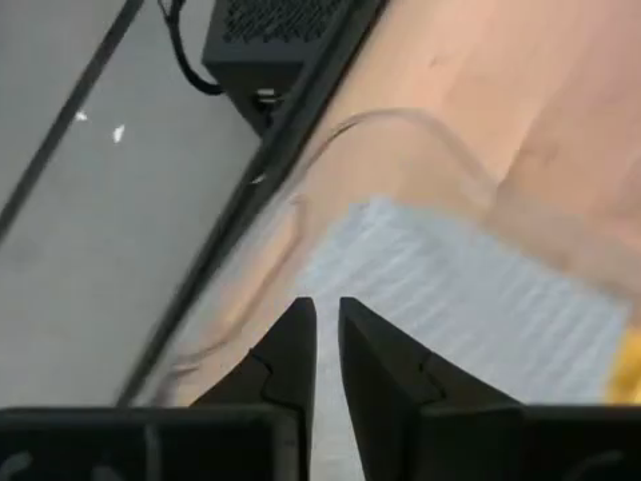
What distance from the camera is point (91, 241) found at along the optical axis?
4.310 feet

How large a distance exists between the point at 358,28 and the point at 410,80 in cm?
4.6

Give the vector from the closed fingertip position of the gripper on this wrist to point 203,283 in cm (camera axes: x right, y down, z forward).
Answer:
(-7.2, 0.6, 14.6)

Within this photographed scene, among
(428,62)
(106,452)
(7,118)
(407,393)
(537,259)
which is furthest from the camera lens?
(7,118)

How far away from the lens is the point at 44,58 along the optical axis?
150.3cm

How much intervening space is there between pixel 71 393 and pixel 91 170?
703mm

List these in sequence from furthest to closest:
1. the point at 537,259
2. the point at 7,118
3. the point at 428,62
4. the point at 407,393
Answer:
the point at 7,118, the point at 428,62, the point at 537,259, the point at 407,393

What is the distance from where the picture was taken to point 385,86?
0.888 ft

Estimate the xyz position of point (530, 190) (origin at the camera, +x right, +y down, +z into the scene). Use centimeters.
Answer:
(11.3, -2.7, 24.2)

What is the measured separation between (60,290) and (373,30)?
4.490 ft

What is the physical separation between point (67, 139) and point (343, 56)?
1462 mm

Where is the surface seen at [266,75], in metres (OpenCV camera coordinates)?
(-0.079, -0.237, 0.618)

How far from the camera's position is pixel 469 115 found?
257mm

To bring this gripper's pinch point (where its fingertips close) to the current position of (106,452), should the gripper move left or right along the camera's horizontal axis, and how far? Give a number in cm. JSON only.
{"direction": "left", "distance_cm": 1.9}

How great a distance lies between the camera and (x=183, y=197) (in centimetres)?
127.4

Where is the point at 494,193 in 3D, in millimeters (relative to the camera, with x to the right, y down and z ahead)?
(95, -26, 245)

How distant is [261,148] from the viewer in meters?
0.260

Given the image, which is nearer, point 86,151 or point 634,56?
point 634,56

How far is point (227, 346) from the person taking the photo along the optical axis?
0.830ft

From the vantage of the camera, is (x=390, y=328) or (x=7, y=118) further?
(x=7, y=118)

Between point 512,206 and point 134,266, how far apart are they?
122.6 cm

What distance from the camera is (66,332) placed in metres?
1.272

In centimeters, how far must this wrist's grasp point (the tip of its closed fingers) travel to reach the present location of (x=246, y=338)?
15.5

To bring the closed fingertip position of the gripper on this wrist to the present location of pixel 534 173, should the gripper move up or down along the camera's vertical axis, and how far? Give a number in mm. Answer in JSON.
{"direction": "up", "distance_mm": 57}

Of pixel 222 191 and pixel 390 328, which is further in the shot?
pixel 222 191

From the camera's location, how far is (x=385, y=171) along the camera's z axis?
25.9cm

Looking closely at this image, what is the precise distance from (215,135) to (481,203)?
3.811 feet
